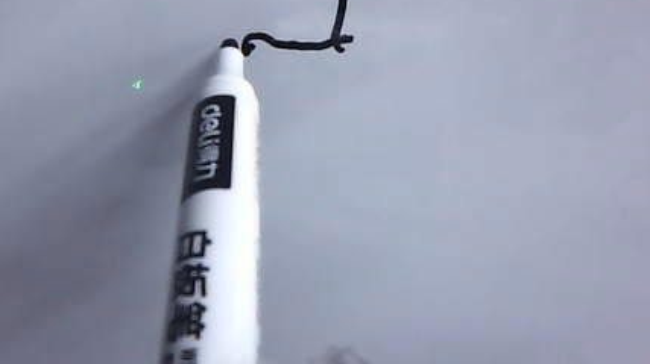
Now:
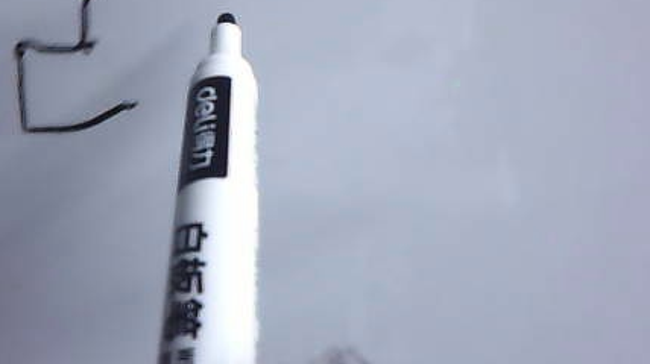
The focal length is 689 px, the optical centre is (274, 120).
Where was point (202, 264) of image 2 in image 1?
moved
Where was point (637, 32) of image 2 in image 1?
out of view
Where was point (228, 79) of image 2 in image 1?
moved
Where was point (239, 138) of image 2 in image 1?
moved
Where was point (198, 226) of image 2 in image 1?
moved
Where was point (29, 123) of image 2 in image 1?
hidden
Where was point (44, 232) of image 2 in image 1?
hidden
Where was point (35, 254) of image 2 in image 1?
hidden
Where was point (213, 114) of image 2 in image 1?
moved
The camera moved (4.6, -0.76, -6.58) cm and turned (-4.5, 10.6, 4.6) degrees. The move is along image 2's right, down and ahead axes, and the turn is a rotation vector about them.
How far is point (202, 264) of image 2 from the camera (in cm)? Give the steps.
In image 1: it moved, so can't triangulate
Depth ≈ 10.9 cm
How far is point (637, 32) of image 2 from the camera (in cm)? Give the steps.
In image 1: out of view, so can't triangulate
Depth ≈ 20.1 cm
